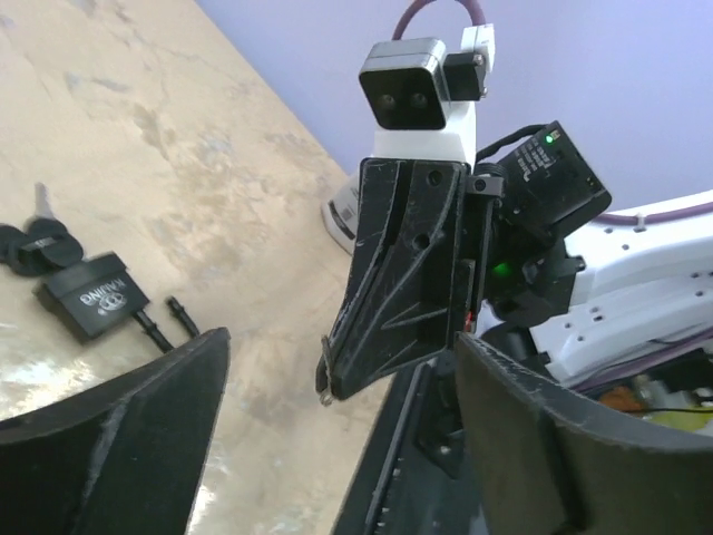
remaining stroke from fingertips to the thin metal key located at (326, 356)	0.6 inches.
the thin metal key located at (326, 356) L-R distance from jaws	Left by 0.3 inches.
